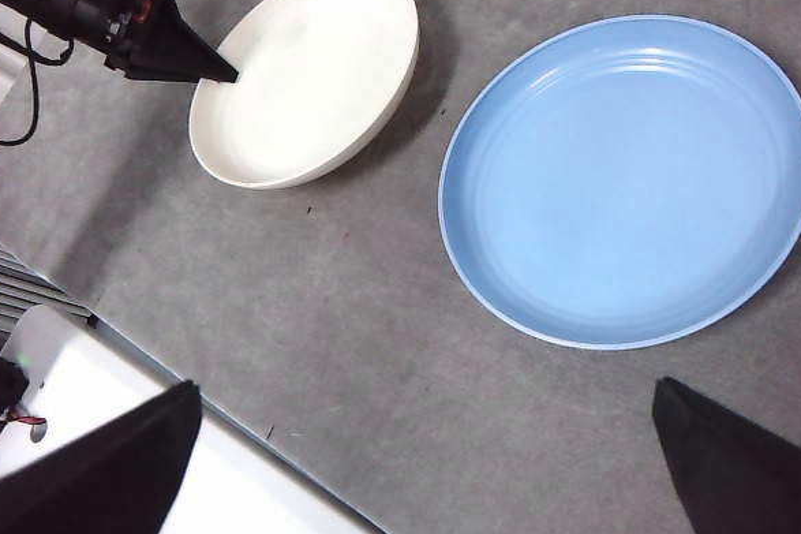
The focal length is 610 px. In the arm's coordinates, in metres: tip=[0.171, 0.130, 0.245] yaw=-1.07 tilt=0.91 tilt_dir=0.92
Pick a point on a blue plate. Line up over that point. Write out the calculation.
Blue plate: pixel (629, 174)
Spot straight below the gripper: (637, 486)
Offset right in the image ≈ 0.021 m
Offset up in the image ≈ 0.166 m
Image right, in the arm's axes = (cos(yaw), sin(yaw)) = (cos(-1.07), sin(-1.07)) = (0.480, -0.877)
Image up, in the arm's axes = (-sin(yaw), cos(yaw)) = (0.877, 0.480)
Move = offset right × image right + offset up × image up = 0.021 × (0.480, -0.877) + 0.166 × (0.877, 0.480) = (0.156, 0.061) m
New position = tip + move = (0.171, 0.130) + (0.156, 0.061) = (0.327, 0.191) m
Distance to move = √(0.156² + 0.061²) = 0.168 m
Lined up already (within 0.02 m)? 0.168 ≥ 0.02, so no
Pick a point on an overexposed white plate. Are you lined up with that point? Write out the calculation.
Overexposed white plate: pixel (324, 53)
Spot straight below the gripper: (637, 486)
Offset right in the image ≈ -0.191 m
Offset up in the image ≈ 0.326 m
Image right, in the arm's axes = (cos(yaw), sin(yaw)) = (cos(-1.07), sin(-1.07)) = (0.480, -0.877)
Image up, in the arm's axes = (-sin(yaw), cos(yaw)) = (0.877, 0.480)
Move = offset right × image right + offset up × image up = -0.191 × (0.480, -0.877) + 0.326 × (0.877, 0.480) = (0.194, 0.324) m
New position = tip + move = (0.171, 0.130) + (0.194, 0.324) = (0.365, 0.454) m
Distance to move = √(0.194² + 0.324²) = 0.378 m
Lined up (within 0.02 m)? 0.378 ≥ 0.02, so no
